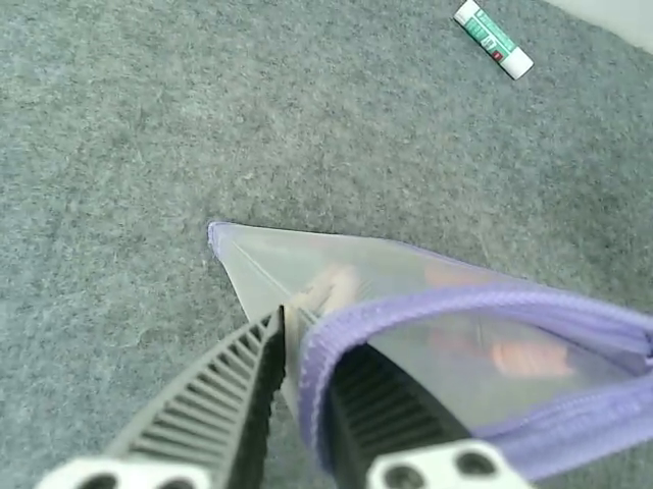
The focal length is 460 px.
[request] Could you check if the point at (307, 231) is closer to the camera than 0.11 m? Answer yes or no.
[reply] No.
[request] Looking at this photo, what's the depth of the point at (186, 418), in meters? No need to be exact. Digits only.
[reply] 0.09
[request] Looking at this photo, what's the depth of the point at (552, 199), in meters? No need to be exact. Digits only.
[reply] 0.35
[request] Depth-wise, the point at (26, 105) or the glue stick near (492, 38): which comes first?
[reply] point at (26, 105)
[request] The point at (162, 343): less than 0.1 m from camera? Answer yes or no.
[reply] No.
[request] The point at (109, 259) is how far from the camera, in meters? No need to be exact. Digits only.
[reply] 0.24
